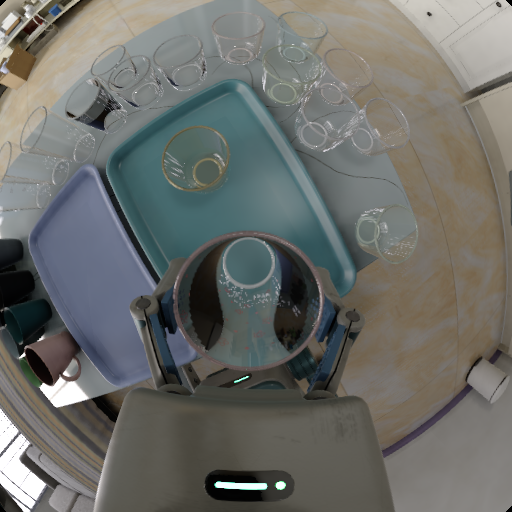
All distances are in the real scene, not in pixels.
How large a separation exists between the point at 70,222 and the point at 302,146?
0.385 metres

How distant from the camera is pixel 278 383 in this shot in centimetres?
38.9

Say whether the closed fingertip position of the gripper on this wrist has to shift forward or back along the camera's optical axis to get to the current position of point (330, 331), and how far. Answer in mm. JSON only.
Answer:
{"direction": "back", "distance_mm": 24}

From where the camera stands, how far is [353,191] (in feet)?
0.902

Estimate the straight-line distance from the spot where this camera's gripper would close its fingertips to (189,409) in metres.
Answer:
0.095

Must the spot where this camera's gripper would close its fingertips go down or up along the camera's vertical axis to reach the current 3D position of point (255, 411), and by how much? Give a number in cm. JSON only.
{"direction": "down", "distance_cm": 2.1}

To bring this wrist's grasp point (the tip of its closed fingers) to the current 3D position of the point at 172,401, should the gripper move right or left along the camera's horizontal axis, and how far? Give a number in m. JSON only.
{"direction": "left", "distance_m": 0.017}

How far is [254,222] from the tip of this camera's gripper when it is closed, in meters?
0.153

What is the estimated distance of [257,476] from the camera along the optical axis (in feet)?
0.094

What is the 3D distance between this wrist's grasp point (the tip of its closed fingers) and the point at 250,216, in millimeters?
155

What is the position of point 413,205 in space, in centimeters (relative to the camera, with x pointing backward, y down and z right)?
(-72.8, -21.4, 66.8)

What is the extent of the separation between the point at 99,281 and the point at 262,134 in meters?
0.331

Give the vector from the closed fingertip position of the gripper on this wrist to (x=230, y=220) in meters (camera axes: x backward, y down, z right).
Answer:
(-0.139, -0.064, -0.028)

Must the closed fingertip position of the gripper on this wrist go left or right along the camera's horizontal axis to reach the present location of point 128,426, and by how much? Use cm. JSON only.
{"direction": "left", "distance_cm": 2.7}

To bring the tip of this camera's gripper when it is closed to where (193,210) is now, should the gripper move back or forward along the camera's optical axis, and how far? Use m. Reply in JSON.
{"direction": "forward", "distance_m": 0.135}

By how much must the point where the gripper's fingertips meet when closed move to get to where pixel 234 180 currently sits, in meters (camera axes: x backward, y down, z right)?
(-0.131, -0.116, -0.023)

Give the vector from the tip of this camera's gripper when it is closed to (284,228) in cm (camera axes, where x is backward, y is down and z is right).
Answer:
(-14.3, -5.4, 4.2)

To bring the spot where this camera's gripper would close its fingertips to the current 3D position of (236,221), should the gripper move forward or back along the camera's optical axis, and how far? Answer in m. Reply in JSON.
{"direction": "forward", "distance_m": 0.140}

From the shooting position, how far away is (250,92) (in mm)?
232

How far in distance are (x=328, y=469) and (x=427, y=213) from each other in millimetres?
1055
